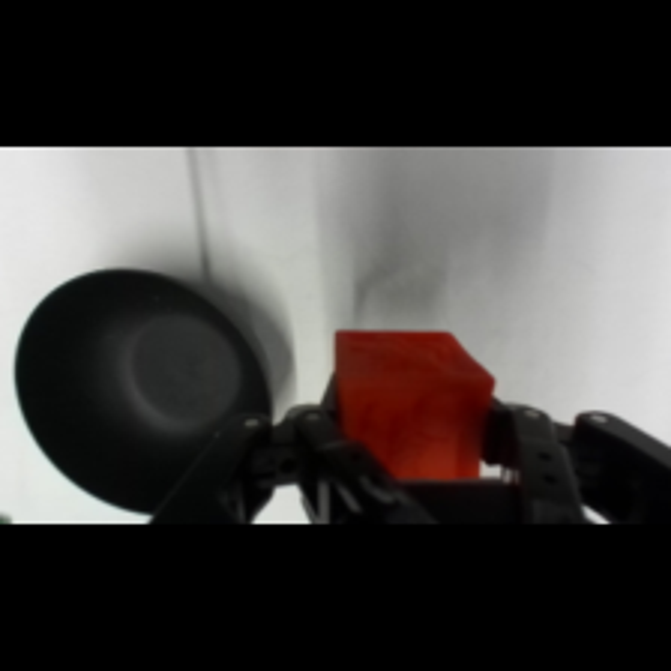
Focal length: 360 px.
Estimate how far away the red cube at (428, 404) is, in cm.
12.5
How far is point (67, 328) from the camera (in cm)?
24.8
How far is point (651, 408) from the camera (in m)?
0.268
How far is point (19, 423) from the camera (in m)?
0.315
